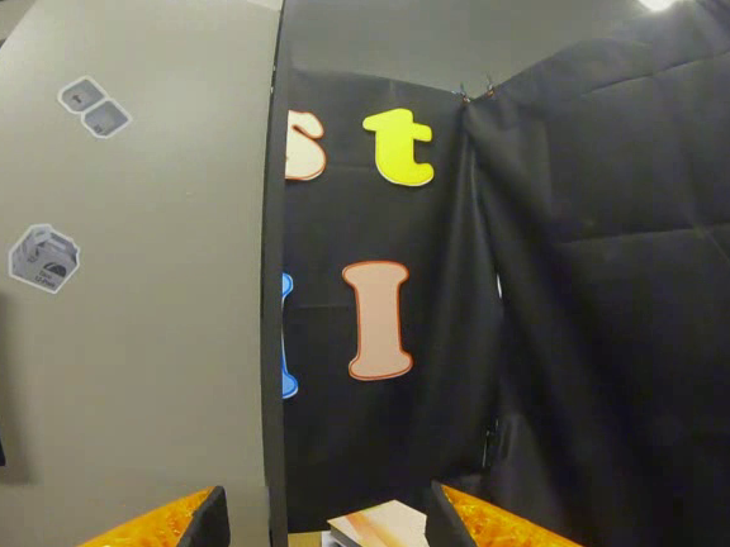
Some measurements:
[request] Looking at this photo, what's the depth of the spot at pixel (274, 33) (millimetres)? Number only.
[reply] 353
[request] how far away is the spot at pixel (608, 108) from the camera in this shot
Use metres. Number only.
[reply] 0.689
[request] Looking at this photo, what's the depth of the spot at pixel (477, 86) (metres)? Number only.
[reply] 1.268
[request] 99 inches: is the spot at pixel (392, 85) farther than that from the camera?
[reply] No
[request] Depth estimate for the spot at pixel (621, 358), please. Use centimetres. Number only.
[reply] 62.5
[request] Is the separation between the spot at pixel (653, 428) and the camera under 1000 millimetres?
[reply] Yes
